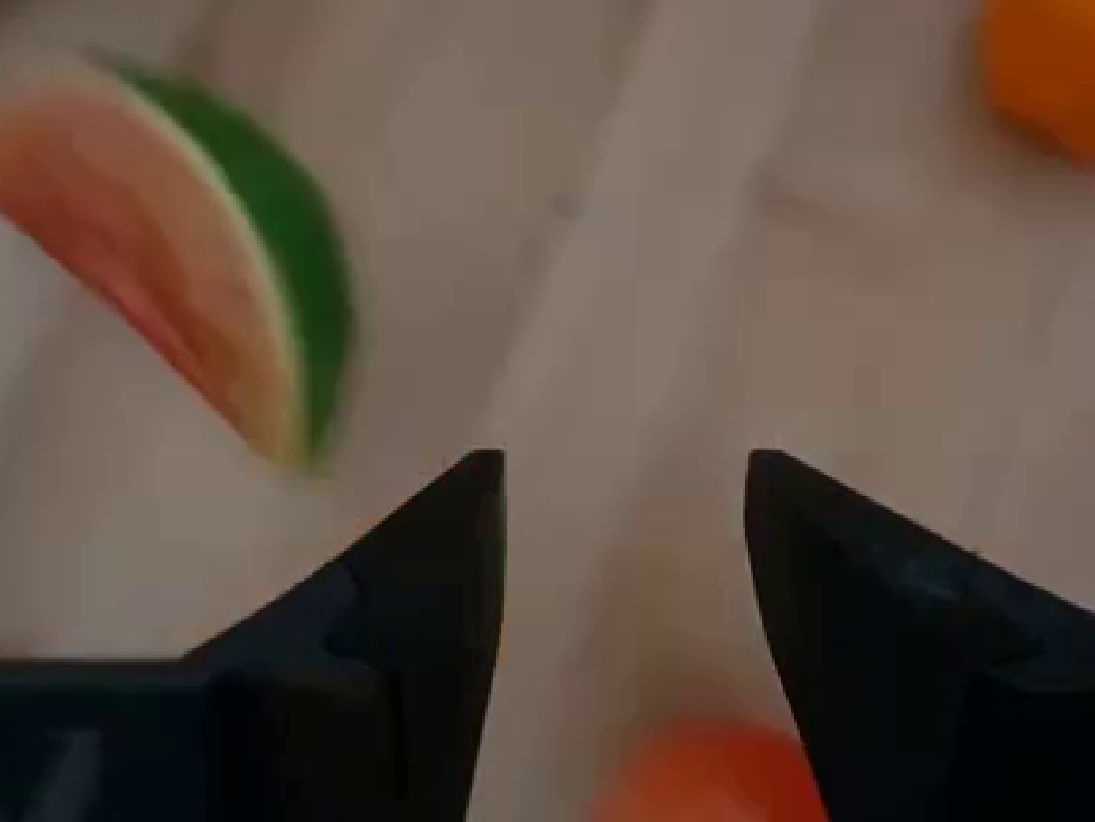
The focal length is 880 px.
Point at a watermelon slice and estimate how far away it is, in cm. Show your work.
Pixel: (172, 253)
Edge pixels: (38, 85), (345, 368)
Size in pixels = √((345 − 38)² + (368 − 85)²) = 418 px
Physical size ≈ 11.4 cm
Depth = focal length × physical size / size in pixels = 880 × 11.4 / 418 = 24.0 cm
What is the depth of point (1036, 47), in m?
0.207
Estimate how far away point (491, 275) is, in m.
0.255
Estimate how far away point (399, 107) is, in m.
0.267
